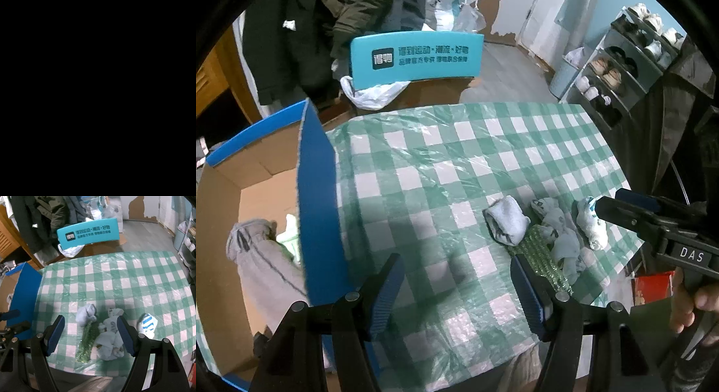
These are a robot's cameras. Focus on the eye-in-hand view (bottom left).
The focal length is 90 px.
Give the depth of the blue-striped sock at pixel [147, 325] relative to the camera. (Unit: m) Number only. 0.189
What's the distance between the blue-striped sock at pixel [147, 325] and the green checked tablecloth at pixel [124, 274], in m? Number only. 0.184
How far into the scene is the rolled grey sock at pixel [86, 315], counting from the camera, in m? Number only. 0.228
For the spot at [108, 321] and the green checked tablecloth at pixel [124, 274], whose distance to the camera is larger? green checked tablecloth at pixel [124, 274]
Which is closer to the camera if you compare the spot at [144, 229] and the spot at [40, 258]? spot at [40, 258]
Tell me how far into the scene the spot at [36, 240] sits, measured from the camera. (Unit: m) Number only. 0.457
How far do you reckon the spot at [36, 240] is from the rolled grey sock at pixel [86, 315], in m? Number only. 0.622
